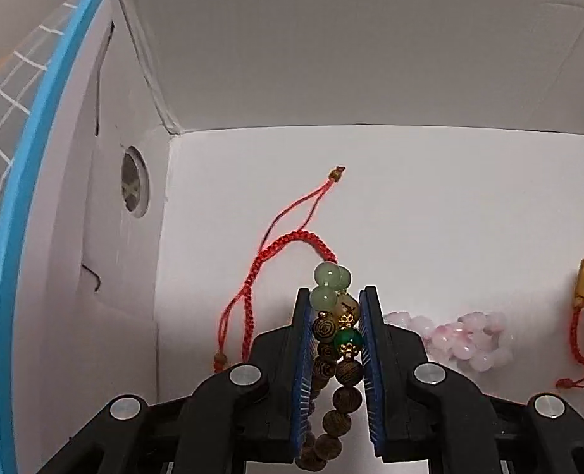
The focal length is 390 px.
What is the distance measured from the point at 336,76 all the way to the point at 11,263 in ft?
0.57

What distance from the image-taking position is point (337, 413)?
4.25 inches

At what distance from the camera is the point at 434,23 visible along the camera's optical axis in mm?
157

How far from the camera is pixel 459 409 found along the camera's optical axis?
0.203 ft

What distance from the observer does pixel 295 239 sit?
20.3cm

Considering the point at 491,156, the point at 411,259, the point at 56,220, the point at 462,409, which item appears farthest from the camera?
the point at 491,156

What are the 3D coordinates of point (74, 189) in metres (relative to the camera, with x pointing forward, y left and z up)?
(0.111, 0.071, 0.014)

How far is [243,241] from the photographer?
20.4 centimetres

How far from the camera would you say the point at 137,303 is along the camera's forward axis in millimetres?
167

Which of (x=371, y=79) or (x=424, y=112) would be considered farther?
(x=424, y=112)

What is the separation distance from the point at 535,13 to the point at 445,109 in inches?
3.38

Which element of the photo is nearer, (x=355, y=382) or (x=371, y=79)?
(x=355, y=382)

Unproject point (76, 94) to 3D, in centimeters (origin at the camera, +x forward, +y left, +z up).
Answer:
(10.7, 7.2, 4.5)

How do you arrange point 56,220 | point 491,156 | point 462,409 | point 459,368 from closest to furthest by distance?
point 462,409
point 56,220
point 459,368
point 491,156

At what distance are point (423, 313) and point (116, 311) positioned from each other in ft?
0.47

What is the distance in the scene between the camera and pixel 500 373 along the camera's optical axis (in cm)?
17.5

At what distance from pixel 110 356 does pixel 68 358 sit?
0.03 m

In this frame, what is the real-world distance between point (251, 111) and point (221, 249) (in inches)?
3.17

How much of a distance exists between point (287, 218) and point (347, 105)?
0.07 metres

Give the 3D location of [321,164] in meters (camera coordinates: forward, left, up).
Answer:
(0.221, -0.016, 0.042)

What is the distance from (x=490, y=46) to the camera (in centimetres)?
16.7

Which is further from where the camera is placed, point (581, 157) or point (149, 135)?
point (581, 157)

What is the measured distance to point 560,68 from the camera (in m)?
0.18
